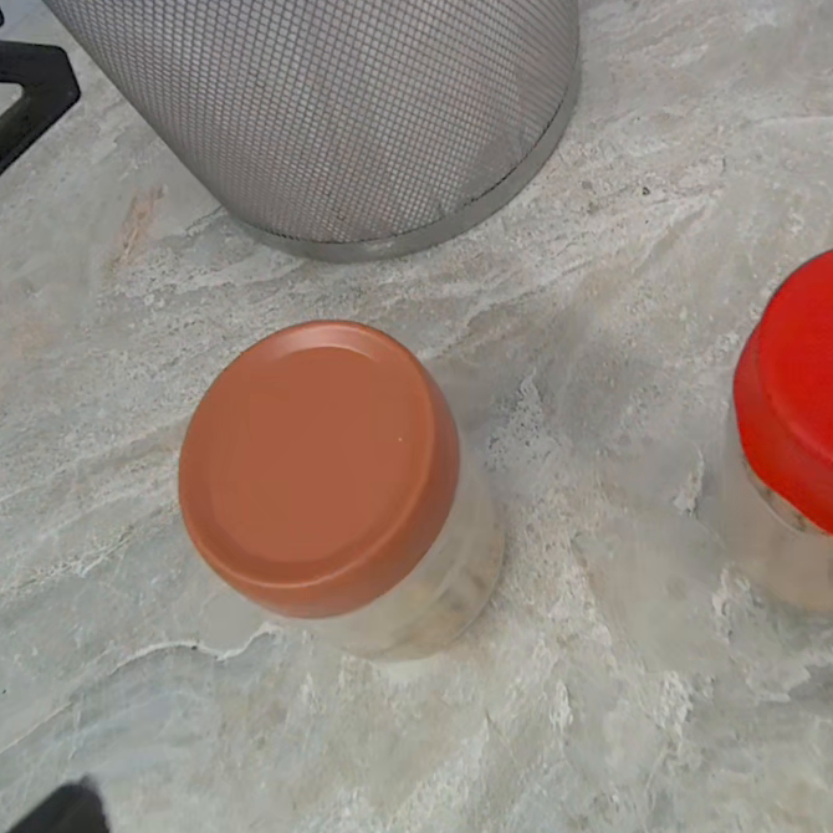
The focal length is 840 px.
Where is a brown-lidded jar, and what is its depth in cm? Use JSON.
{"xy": [326, 470], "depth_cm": 24.4}
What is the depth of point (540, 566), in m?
0.331
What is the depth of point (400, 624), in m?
0.271
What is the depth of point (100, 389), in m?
0.409
